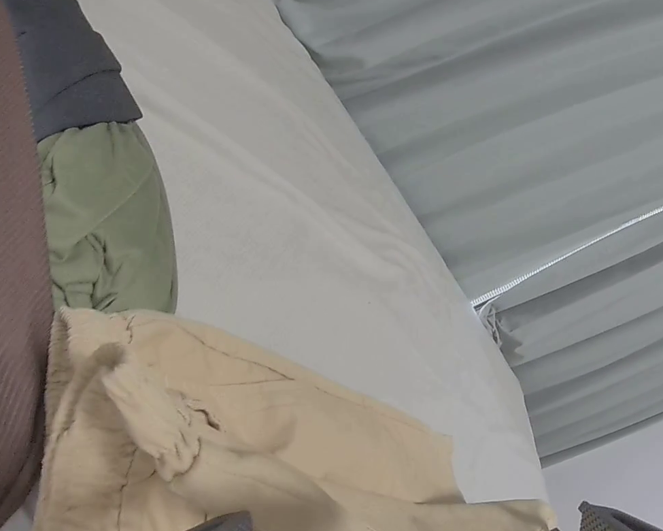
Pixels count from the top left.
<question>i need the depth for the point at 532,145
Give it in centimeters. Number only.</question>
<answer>97.5</answer>
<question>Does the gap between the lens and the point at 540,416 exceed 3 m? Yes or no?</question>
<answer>no</answer>
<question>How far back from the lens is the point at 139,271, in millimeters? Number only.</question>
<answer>184</answer>
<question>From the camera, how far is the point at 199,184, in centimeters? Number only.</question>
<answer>30.9</answer>
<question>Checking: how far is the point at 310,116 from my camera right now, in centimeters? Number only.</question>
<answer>67.7</answer>
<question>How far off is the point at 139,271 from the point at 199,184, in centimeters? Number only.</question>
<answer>14.5</answer>
